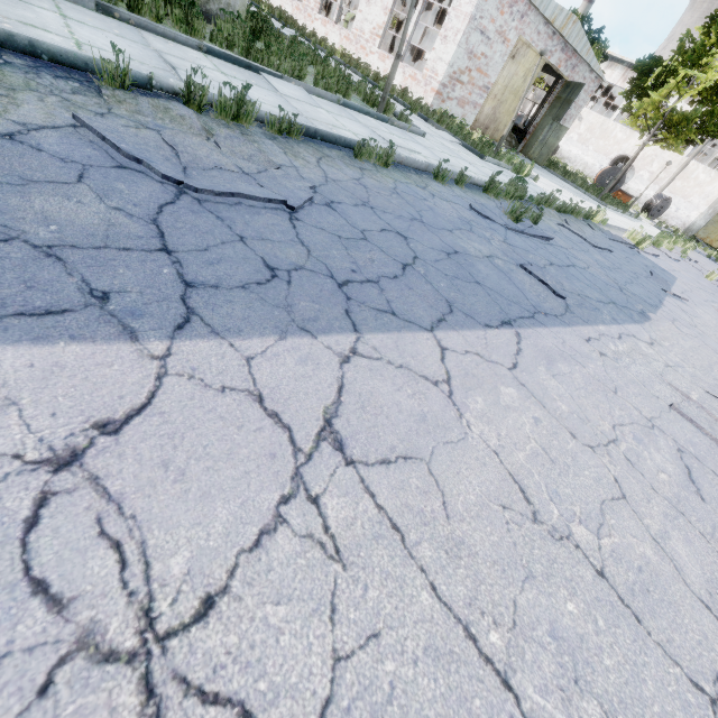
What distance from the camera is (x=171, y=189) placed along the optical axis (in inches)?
101

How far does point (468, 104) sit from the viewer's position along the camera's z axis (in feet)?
57.4

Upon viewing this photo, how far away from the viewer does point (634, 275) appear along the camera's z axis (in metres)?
7.95

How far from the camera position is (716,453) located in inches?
123

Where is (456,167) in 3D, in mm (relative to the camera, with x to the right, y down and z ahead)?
(2306, -4546, 8531)

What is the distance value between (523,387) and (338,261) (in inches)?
66.1

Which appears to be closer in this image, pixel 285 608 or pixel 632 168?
pixel 285 608

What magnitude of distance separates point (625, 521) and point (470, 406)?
104 centimetres

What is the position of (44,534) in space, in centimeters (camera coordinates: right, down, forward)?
(-87, 49, 100)

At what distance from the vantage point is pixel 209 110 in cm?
416

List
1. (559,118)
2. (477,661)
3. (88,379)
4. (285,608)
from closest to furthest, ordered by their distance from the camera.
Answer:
(285,608) < (477,661) < (88,379) < (559,118)

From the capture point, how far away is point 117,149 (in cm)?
252

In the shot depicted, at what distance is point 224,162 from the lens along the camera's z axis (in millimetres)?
3271

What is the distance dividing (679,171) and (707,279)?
86.6 ft

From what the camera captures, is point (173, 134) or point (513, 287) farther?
point (513, 287)

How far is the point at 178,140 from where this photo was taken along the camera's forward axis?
3174 mm

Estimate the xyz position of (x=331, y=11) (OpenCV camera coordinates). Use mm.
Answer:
(-2694, -34033, 35188)

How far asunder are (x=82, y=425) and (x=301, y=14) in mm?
30020

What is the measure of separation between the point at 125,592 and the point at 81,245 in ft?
5.50

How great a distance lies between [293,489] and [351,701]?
2.08 feet

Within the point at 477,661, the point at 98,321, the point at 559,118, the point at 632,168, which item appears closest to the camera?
the point at 477,661

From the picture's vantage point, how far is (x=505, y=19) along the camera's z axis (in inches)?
602

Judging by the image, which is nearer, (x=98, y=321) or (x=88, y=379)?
(x=88, y=379)
